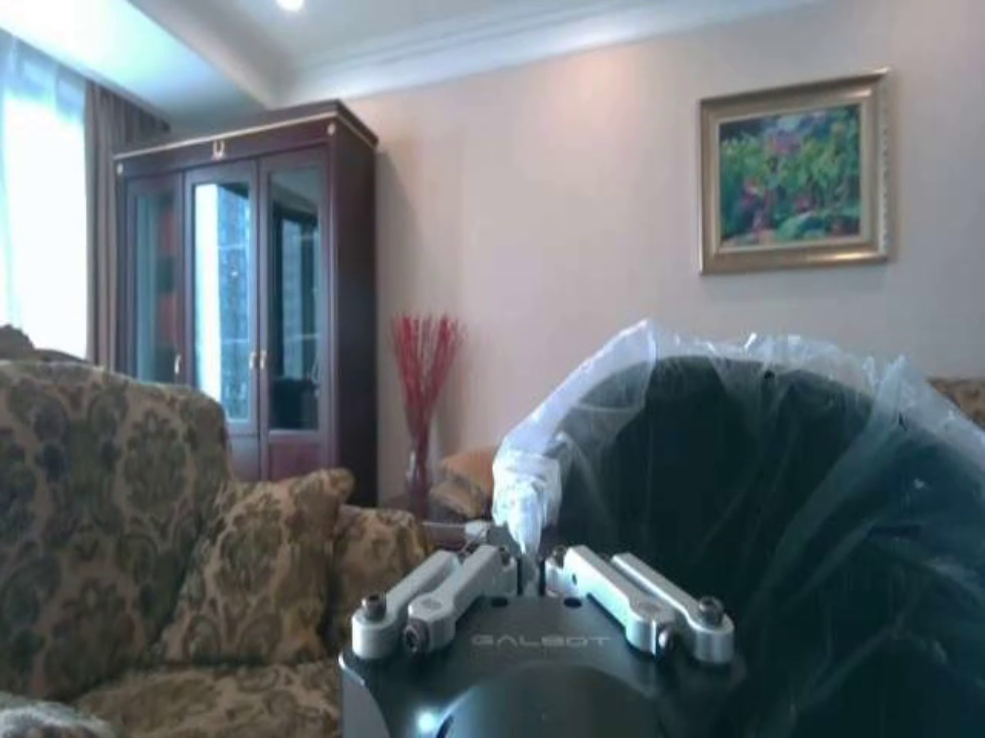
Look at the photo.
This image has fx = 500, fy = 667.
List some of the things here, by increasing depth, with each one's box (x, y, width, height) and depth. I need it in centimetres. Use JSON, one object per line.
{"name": "floral throw pillow", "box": [159, 469, 195, 195], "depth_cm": 119.4}
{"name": "floral patterned sofa", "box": [0, 361, 428, 377], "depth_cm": 120.8}
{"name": "gold framed painting", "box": [700, 71, 190, 203], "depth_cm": 231.1}
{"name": "glass vase", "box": [406, 427, 25, 91], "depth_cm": 257.2}
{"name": "dark wood cabinet", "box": [115, 103, 262, 401], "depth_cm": 268.3}
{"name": "red dried branches", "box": [391, 314, 72, 150], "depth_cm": 268.4}
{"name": "brown curtain", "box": [85, 81, 83, 288], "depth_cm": 306.8}

